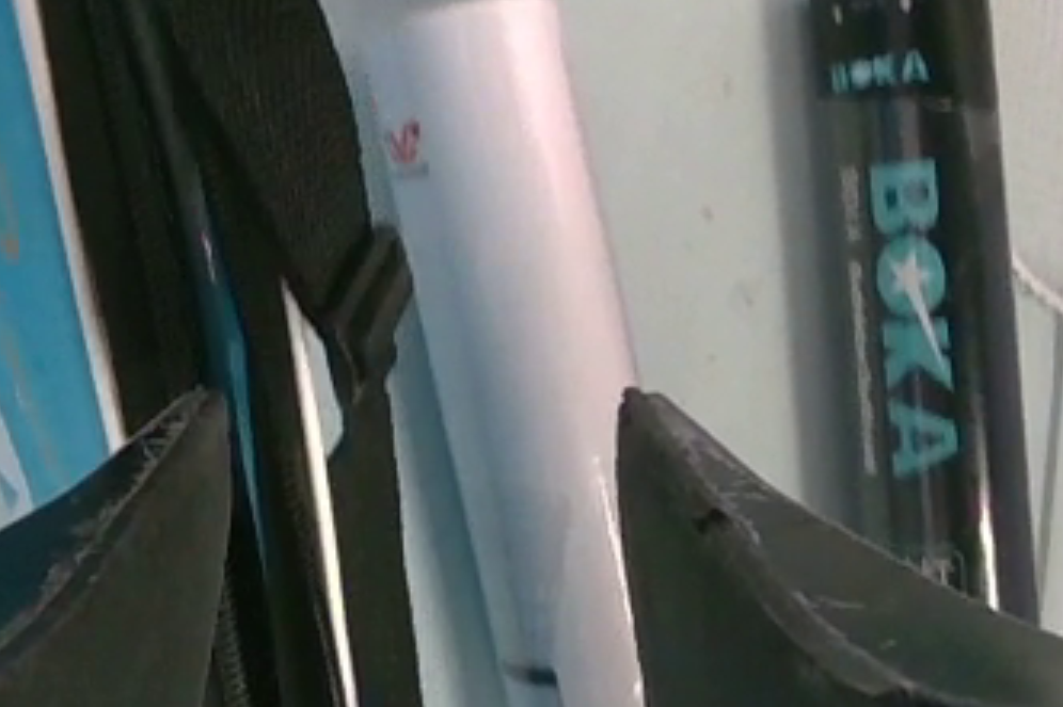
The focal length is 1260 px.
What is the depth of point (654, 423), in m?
0.131
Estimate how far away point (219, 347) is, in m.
0.165
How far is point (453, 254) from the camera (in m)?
0.382
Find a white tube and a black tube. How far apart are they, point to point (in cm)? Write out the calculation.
White tube: at (497, 203), depth ≈ 37.5 cm
Black tube: at (901, 27), depth ≈ 45.4 cm
Offset across the image ≈ 16.5 cm
Depth offset = 45.4 − 37.5 = 7.9 cm
Straight-line distance = √(offset across the image² + depth offset²) = √(16.5² + 7.9²) = 18.3 cm
